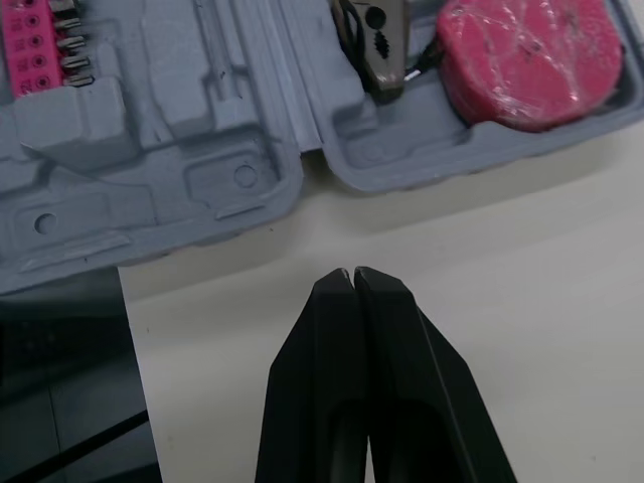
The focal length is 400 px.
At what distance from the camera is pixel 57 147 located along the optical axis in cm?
12.7

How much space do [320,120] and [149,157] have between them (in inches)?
2.40

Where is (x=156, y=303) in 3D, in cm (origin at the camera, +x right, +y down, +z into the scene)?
(-5.8, 2.0, 13.6)

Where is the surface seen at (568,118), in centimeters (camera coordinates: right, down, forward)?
(8.2, -4.3, 12.9)

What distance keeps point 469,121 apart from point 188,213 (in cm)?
10.5

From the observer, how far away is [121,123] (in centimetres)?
12.9

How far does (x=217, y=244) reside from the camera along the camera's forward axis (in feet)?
0.45

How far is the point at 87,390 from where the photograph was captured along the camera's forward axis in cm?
75.1

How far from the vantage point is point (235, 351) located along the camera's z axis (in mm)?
134

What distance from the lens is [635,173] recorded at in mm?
146

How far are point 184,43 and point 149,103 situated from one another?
0.077 feet

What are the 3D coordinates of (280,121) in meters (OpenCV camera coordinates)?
(-0.014, -0.040, 0.126)

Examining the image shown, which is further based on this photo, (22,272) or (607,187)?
(607,187)

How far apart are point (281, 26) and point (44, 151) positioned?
8.9cm

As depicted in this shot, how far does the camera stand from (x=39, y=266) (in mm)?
117

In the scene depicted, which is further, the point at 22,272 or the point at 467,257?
the point at 467,257

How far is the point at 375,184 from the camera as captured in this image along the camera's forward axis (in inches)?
4.87

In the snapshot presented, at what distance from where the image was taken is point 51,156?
0.13 m

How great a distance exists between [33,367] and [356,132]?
2.945 feet

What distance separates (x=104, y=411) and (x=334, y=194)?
808mm
